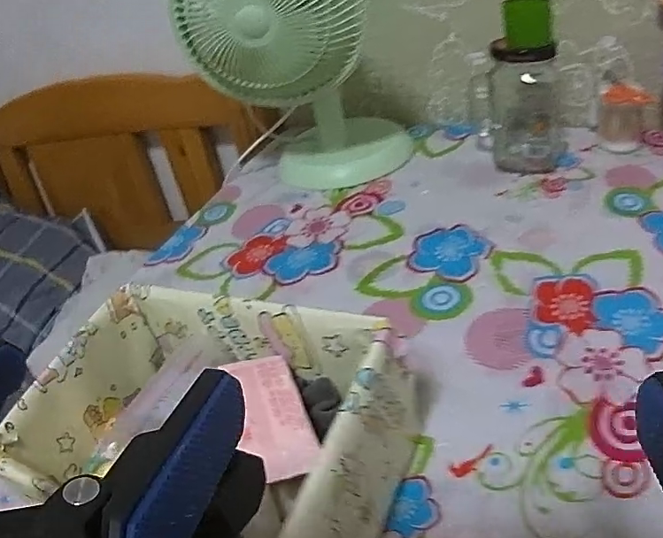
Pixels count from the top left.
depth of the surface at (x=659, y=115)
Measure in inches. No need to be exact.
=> 23 inches
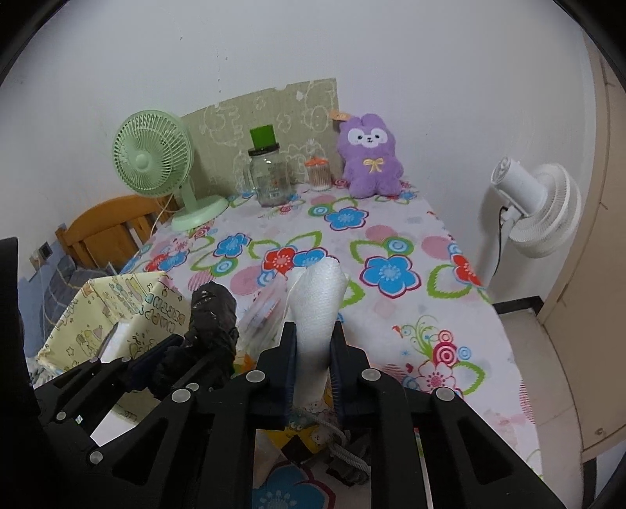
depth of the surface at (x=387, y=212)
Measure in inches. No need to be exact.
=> 17 inches
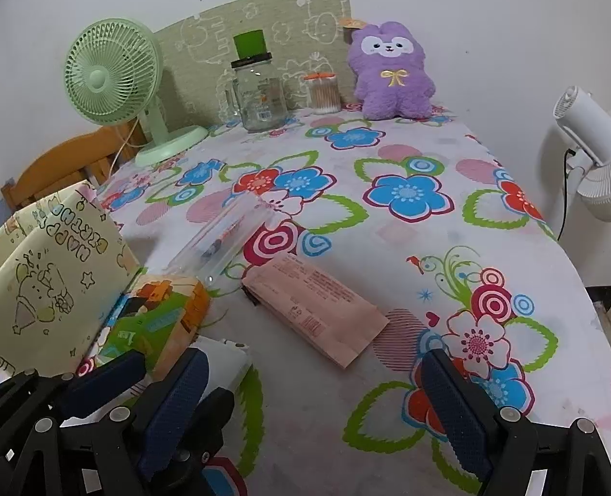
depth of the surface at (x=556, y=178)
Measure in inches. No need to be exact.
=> 22 inches
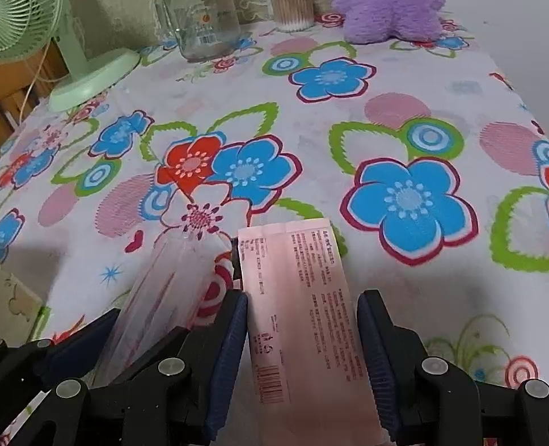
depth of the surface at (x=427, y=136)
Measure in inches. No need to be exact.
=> 9 inches
